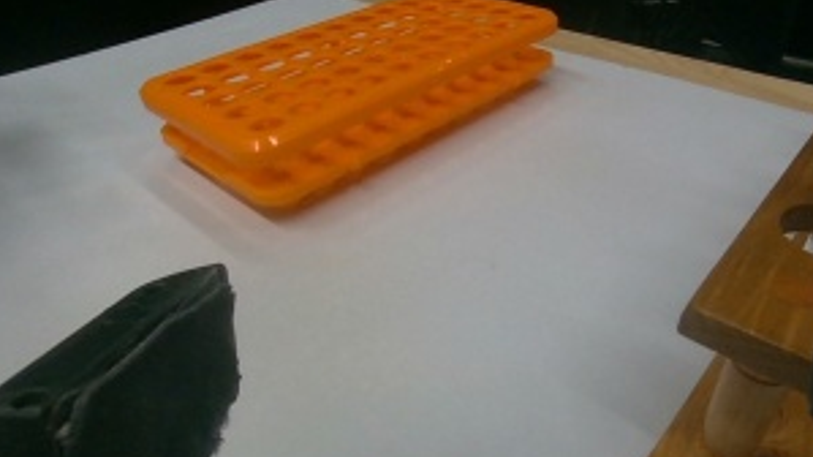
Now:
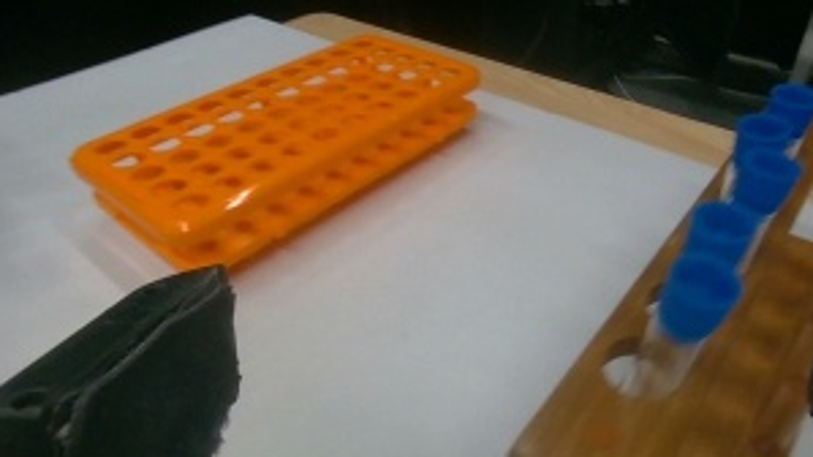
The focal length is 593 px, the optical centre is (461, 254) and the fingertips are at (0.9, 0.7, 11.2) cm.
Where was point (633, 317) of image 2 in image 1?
[805, 187]
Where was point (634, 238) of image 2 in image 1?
[738, 178]
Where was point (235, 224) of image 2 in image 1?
[307, 155]
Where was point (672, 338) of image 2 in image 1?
out of view
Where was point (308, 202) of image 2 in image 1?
[382, 138]
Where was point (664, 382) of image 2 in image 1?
out of view
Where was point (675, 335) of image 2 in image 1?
out of view
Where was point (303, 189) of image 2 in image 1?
[375, 125]
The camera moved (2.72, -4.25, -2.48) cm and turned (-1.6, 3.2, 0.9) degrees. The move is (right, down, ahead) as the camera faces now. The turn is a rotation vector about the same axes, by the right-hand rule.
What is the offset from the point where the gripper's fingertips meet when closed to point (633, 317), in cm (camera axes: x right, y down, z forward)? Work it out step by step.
Same point in image 1: (805, 187)
Lens distortion: small
Corrected for the turn = (805, 187) rotated by (1.6, -3.2, -0.9) degrees = (762, 167)
Parallax in y = 167 - 317 = -150 px
Pixels from centre = 167 - 254 = -87 px
Depth = (focal length * move down - pixels from centre * move ahead) / parallax = (593 * (-4.25) - (-87) * (-2.48)) / (-150) = (-2520.25 - 215.76) / (-150) = -2736.01 / (-150) = 18.2 cm
Right of the camera = (x - centre x) * depth / focal length = (633 - 461) * 18.2 / 593 = 5.3 cm
Down from the camera = (y - centre y) * depth / focal length = (317 - 254) * 18.2 / 593 = 1.9 cm
From the fingertips = (right, down, depth) - fingertips = (5.3, 1.9, 18.2) - (0.9, 0.7, 11.2) = (4.4, 1.2, 7.0) cm
Between the fingers? no
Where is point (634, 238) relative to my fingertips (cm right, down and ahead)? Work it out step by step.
Same point in image 1: (738, 178)
Lens distortion: small
Corrected for the turn = (738, 178) rotated by (1.6, -3.2, -0.9) degrees = (698, 159)
Parallax in y = 159 - 238 = -79 px
Pixels from centre = 159 - 254 = -95 px
Depth = (focal length * move down - pixels from centre * move ahead) / parallax = (593 * (-4.25) - (-95) * (-2.48)) / (-79) = (-2520.25 - 235.6) / (-79) = -2755.85 / (-79) = 34.9 cm
Right of the camera = (x - centre x) * depth / focal length = (634 - 461) * 34.9 / 593 = 10.2 cm
Down from the camera = (y - centre y) * depth / focal length = (238 - 254) * 34.9 / 593 = -0.9 cm
From the fingertips = (right, down, depth) - fingertips = (10.2, -0.9, 34.9) - (0.9, 0.7, 11.2) = (9.3, -1.6, 23.7) cm
Between the fingers? no
